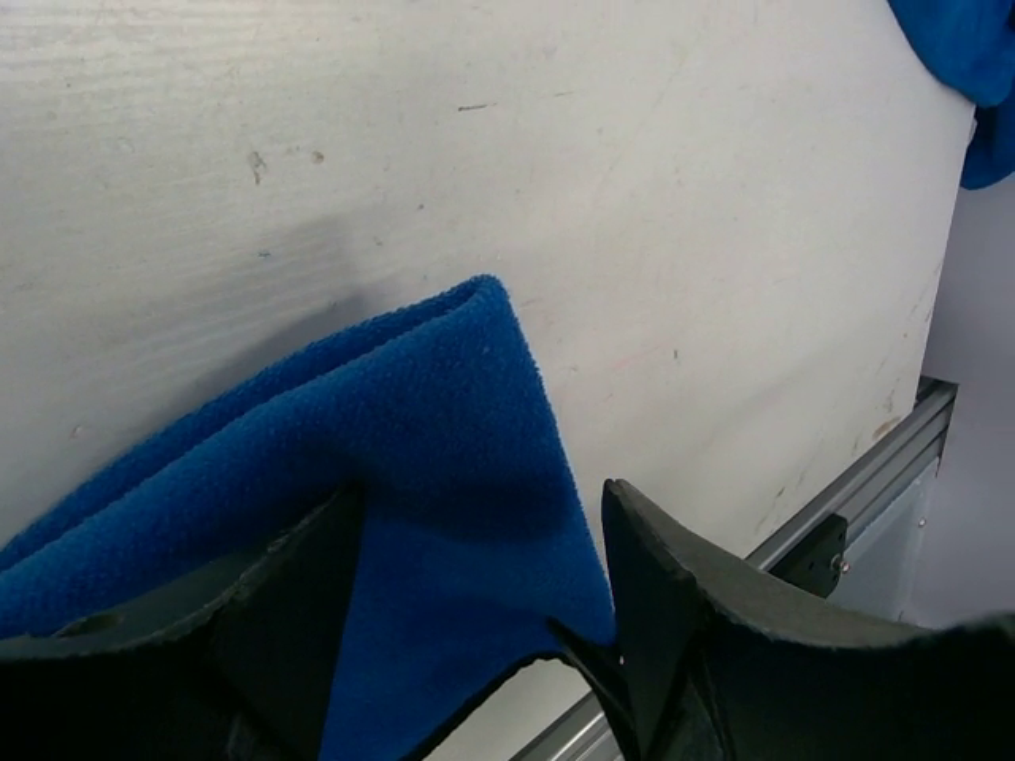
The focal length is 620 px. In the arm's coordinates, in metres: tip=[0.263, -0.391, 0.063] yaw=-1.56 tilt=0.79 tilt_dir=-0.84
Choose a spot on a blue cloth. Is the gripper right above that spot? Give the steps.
Blue cloth: pixel (421, 405)
Spot straight below the gripper: (482, 486)
Error right in the image: about -0.014 m
Error up in the image: about 0.024 m
Image right, in the arm's axes = (cos(yaw), sin(yaw)) = (cos(-1.56), sin(-1.56)) = (0.011, -1.000)
Image up, in the arm's axes = (-sin(yaw), cos(yaw)) = (1.000, 0.011)
Move = error right * image right + error up * image up = -0.014 * (0.011, -1.000) + 0.024 * (1.000, 0.011) = (0.024, 0.014) m
Goal = tip + move = (0.263, -0.391) + (0.024, 0.014) = (0.287, -0.377) m
Length of the move = sqrt(0.024^2 + 0.014^2) = 0.028 m
Lined up (within 0.02 m)? 0.028 >= 0.02, so no
